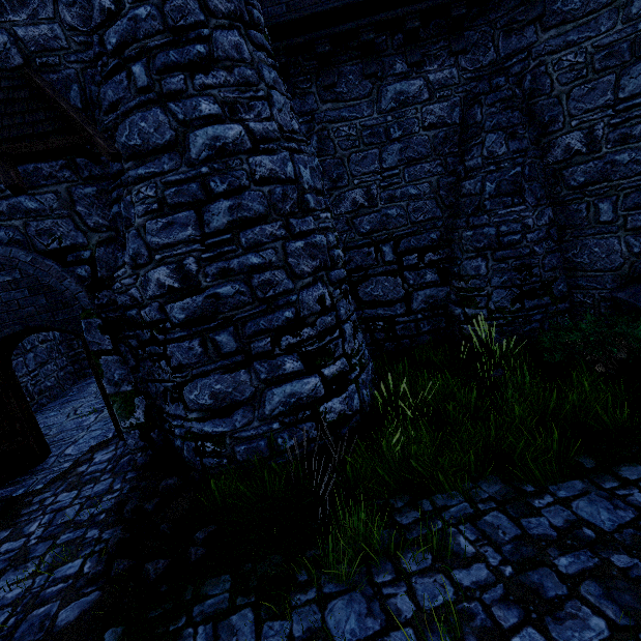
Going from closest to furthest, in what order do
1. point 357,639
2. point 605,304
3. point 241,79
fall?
point 357,639 < point 241,79 < point 605,304

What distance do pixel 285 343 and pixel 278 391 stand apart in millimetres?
819

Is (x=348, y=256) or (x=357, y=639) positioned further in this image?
(x=348, y=256)

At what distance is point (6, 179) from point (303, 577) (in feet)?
19.4

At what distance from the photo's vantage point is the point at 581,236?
743cm

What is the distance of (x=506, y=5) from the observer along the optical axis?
7.07m

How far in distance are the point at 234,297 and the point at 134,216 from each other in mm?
1998

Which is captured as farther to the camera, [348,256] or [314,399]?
[348,256]

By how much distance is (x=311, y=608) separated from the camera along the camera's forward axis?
314 cm

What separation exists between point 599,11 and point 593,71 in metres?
0.97

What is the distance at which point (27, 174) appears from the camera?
5.24 m

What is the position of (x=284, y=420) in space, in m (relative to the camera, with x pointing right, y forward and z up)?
(-0.61, 5.54, -1.67)

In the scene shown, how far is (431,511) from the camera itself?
3.90 m

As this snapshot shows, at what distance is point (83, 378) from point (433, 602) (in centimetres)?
1459

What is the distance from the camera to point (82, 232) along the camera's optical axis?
5.55 meters

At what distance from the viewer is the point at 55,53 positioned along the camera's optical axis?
5027 millimetres

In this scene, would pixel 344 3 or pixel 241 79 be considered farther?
pixel 344 3

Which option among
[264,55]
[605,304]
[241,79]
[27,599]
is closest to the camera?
[27,599]

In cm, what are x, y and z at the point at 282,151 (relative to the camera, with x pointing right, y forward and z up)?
(-63, 539, 276)

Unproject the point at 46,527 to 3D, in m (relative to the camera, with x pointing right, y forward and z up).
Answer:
(-4.17, 5.07, -3.14)

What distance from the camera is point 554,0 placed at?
6.54m

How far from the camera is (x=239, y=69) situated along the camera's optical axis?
5.12 m

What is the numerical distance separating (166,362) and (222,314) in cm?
142
